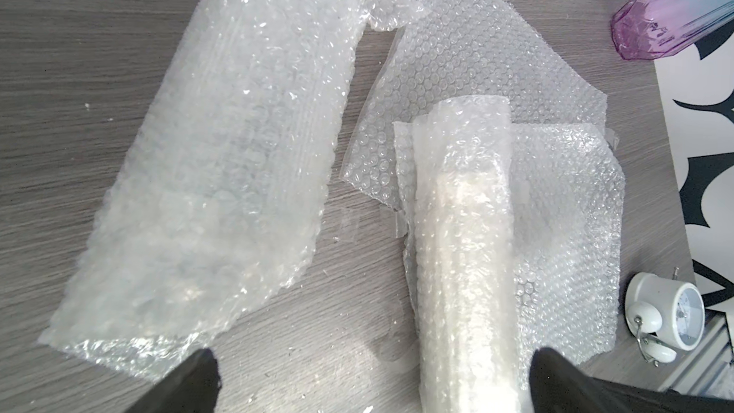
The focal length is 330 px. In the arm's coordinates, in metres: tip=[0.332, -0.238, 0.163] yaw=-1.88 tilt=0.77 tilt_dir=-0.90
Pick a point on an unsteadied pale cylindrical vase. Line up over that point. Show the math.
Unsteadied pale cylindrical vase: at (468, 308)
Spot straight below the gripper: (268, 293)
Error right in the picture ≈ 0.122 m
Error up in the picture ≈ -0.011 m
Picture right, in the arm's axes = (cos(yaw), sin(yaw)) = (cos(-1.88), sin(-1.88)) = (-0.304, -0.953)
Picture up, in the arm's axes = (-sin(yaw), cos(yaw)) = (0.953, -0.304)
Move = error right * picture right + error up * picture up = 0.122 * (-0.304, -0.953) + (-0.011) * (0.953, -0.304) = (-0.048, -0.113) m
Target = tip + move = (0.332, -0.238) + (-0.048, -0.113) = (0.284, -0.351) m
Length of the move = sqrt((-0.048)^2 + (-0.113)^2) = 0.123 m
Lined up to begin with (within 0.02 m)? 0.123 >= 0.02, so no
